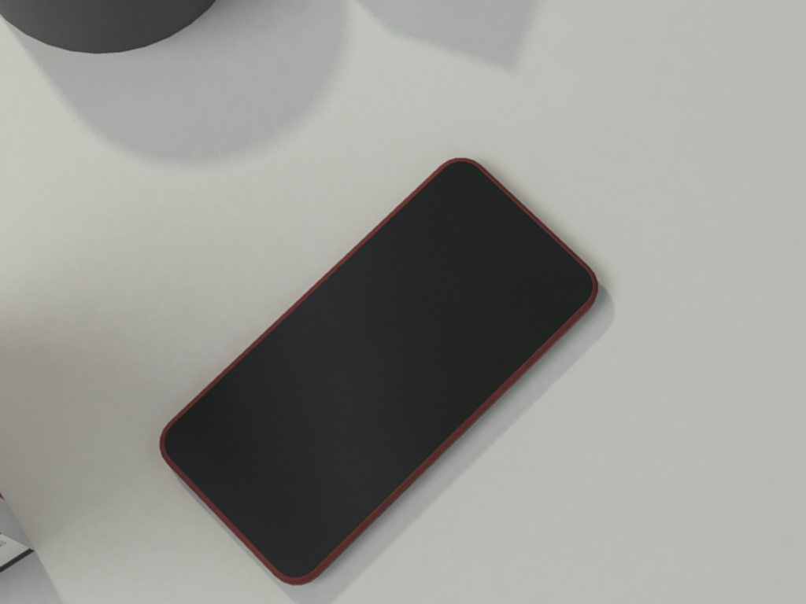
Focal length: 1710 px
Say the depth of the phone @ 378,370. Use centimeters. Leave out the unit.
60

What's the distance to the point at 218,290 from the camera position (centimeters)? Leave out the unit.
62

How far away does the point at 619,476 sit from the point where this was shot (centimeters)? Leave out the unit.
60

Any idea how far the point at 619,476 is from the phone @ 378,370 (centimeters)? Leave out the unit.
9

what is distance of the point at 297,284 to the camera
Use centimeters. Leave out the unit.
62

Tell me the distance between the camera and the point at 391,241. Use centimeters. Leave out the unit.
61

